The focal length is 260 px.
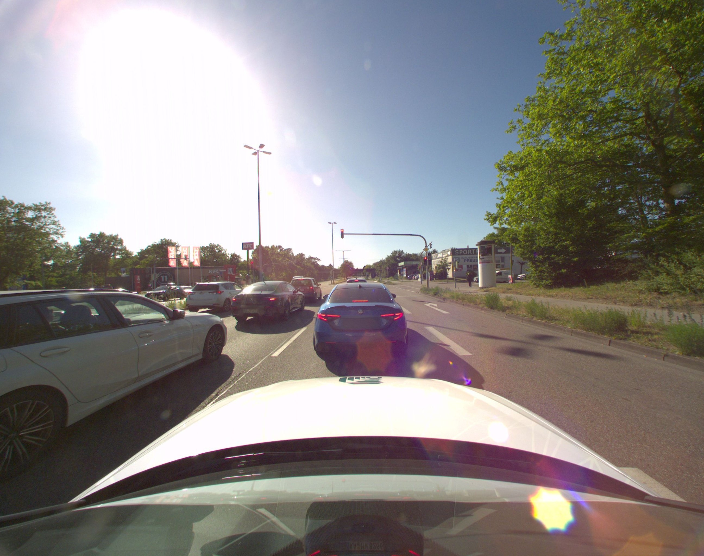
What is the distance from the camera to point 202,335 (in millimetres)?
4597

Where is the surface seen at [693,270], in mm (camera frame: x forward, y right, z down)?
(8823, 11288, -194)

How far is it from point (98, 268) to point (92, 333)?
10006 centimetres

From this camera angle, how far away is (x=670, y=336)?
4684 millimetres

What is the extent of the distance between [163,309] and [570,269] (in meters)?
17.2

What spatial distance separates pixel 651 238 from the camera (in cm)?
1087

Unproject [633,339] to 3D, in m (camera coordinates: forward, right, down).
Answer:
(5.51, 5.78, 1.30)

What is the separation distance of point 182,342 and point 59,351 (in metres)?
1.65

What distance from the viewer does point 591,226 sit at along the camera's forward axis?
45.0 feet

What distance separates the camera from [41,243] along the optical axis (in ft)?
68.1

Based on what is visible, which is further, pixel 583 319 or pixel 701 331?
pixel 583 319

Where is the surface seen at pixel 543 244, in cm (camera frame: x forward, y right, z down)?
(1432, 1014, -170)

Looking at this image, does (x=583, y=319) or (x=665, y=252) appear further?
(x=665, y=252)

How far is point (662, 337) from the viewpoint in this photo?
4789mm

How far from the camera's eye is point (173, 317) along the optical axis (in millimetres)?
3948

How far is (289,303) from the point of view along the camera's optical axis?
10.0 meters

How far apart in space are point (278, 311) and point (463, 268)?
52290 mm

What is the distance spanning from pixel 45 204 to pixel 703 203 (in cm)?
4036

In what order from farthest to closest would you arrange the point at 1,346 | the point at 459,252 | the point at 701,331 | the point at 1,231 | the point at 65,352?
the point at 459,252
the point at 1,231
the point at 701,331
the point at 65,352
the point at 1,346

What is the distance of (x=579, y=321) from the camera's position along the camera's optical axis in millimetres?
6664

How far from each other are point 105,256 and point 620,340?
352 feet

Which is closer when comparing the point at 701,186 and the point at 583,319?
the point at 583,319

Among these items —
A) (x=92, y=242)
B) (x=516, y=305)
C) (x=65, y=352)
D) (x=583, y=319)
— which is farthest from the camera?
(x=92, y=242)
